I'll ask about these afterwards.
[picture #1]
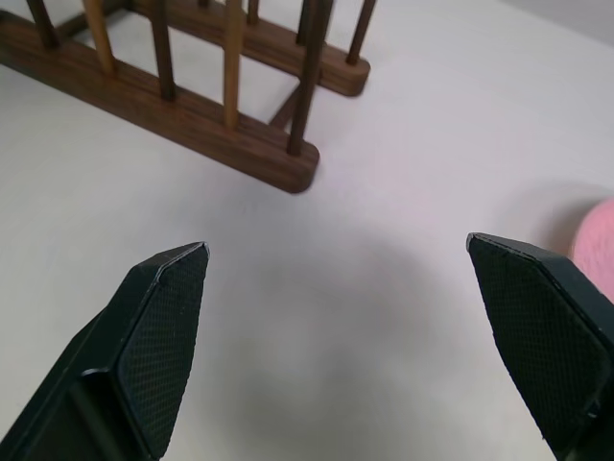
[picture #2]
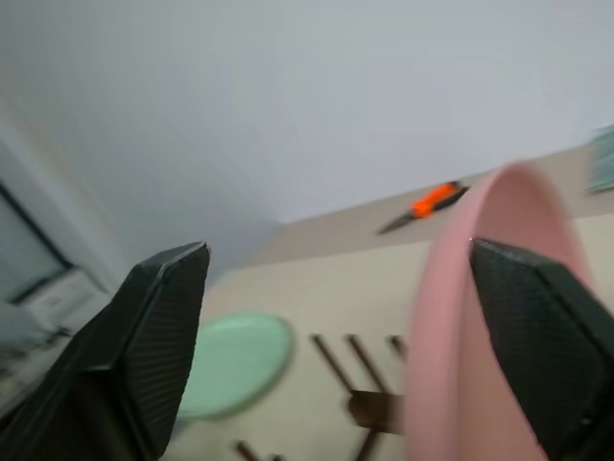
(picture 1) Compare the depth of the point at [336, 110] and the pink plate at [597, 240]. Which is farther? The point at [336, 110], by depth.
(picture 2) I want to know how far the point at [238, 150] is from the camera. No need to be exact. The camera is 91 cm from the point at [238, 150].
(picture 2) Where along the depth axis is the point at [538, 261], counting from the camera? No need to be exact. Approximately 7 cm.
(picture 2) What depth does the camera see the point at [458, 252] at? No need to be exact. It's 10 cm away.
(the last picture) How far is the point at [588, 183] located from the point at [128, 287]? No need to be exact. Close to 52 cm.
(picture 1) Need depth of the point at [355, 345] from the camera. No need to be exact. Approximately 15 cm.
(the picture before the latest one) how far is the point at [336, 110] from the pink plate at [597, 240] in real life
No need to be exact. Around 17 cm.
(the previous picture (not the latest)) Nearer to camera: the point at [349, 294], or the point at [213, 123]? The point at [349, 294] sits closer.
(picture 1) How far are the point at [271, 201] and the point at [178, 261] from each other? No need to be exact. They're about 12 cm apart.
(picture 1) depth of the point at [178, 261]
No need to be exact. The depth is 8 cm.
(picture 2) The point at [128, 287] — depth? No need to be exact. 7 cm.
